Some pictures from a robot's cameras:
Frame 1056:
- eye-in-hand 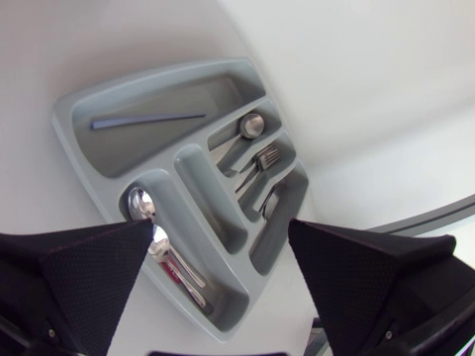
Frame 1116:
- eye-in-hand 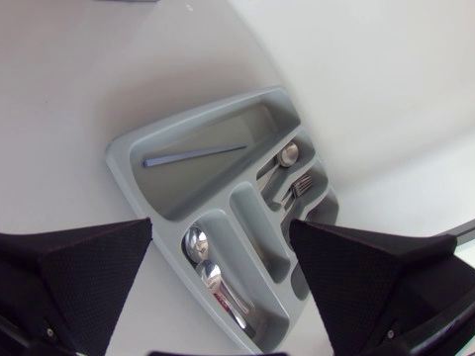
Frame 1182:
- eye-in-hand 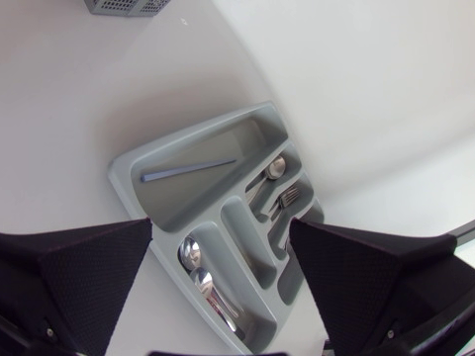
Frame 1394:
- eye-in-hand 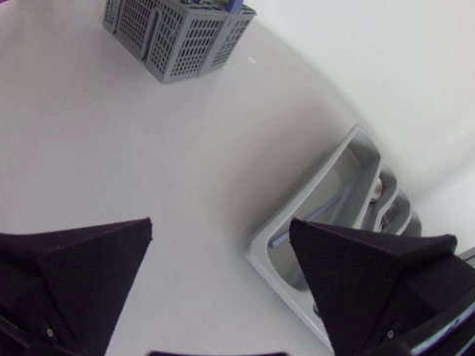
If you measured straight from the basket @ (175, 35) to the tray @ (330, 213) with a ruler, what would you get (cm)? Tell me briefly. The distance is about 32.1 cm.
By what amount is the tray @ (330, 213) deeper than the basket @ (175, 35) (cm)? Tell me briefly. Close to 9.4 cm.
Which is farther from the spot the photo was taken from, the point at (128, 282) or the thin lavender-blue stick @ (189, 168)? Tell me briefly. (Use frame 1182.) The thin lavender-blue stick @ (189, 168) is the more distant one.
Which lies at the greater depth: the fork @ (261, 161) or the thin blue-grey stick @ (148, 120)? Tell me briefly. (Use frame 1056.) I think the fork.
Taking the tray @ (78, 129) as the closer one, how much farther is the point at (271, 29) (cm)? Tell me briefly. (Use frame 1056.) Roughly 38.0 cm.
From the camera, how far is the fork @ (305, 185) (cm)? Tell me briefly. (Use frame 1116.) It's 43.0 cm away.
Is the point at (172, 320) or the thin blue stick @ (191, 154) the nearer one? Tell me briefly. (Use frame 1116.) I'd say the point at (172, 320).
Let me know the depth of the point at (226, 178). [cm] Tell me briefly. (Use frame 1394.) 25.9 cm or so.
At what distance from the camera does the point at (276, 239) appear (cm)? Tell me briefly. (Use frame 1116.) 25.8 cm or so.
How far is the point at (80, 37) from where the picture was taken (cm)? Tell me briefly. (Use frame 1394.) Roughly 25.3 cm from the viewpoint.
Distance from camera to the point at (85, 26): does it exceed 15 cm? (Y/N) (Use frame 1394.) Y.
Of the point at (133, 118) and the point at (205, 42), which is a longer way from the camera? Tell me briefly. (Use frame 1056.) Looks like the point at (205, 42).
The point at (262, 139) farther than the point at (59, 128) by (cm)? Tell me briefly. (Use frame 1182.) The point at (262, 139) is 30.1 cm farther back.
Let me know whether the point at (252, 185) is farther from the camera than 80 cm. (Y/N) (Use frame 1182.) N.
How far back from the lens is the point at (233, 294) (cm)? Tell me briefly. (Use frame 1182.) Depth: 25.1 cm.
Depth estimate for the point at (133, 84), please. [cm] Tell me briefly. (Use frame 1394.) Depth: 26.0 cm.
